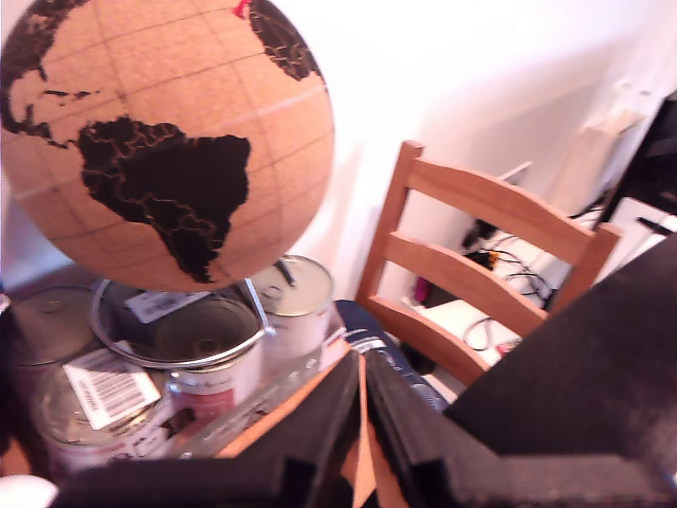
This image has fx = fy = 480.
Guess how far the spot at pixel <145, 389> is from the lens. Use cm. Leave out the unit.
38
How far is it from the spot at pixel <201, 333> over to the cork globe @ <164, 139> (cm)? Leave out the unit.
23
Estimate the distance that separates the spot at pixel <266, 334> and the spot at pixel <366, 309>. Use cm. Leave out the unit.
42
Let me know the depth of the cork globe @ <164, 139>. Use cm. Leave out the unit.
25
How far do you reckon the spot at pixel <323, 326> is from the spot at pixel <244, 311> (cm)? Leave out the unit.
9
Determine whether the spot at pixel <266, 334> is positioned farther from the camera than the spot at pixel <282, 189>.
yes
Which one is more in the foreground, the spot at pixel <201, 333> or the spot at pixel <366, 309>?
spot at pixel <201, 333>
